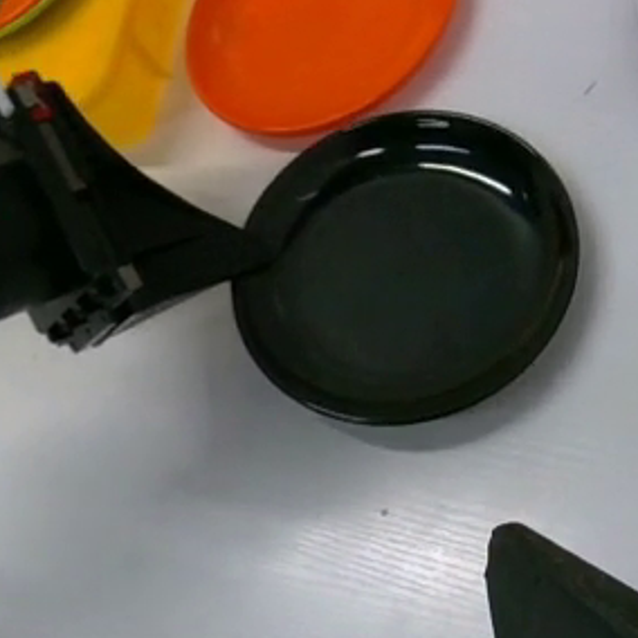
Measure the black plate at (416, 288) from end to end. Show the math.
Physical size ≈ 13.8 cm
Edge pixels: (270, 268), (576, 268)
Size in pixels = 576 - 270 = 306 px
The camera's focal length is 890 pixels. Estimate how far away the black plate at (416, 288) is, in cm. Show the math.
Distance = focal length * physical size / size in pixels = 890 * 13.8 / 306 = 40.1 cm
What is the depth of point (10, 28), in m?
0.544
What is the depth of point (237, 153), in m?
0.466
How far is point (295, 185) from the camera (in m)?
0.420
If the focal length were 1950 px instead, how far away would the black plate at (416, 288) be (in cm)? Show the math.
Distance = focal length * physical size / size in pixels = 1950 * 13.8 / 306 = 87.9 cm
